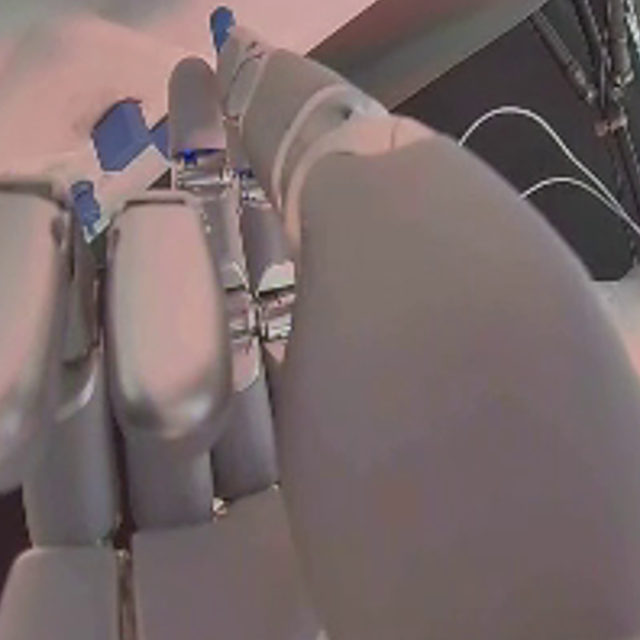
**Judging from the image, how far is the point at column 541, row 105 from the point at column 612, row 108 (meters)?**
I'd say 0.12 meters.

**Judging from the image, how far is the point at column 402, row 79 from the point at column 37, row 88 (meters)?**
I'd say 0.42 meters.

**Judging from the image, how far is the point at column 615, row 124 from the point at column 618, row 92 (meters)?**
I'd say 0.04 meters.

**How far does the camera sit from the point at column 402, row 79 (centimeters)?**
Around 46 centimeters.

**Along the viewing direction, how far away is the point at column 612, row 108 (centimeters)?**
That's 54 centimeters.

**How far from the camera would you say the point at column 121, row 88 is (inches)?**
The camera is 6 inches from the point at column 121, row 88.

